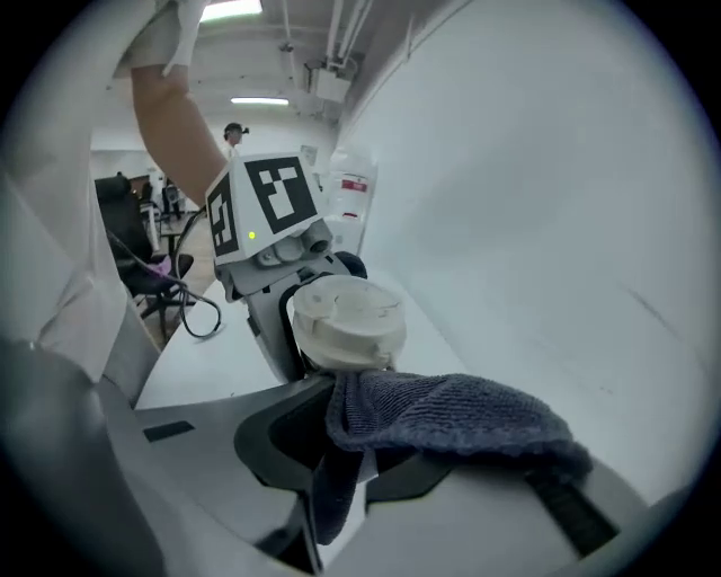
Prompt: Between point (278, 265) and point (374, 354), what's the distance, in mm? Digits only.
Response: 100

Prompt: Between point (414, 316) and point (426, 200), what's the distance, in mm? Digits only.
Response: 424

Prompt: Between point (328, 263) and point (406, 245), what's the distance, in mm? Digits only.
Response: 568

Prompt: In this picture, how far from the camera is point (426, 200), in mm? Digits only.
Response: 561

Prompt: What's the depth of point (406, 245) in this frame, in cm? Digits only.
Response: 67.4

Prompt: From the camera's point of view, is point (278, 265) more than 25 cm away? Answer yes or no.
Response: No

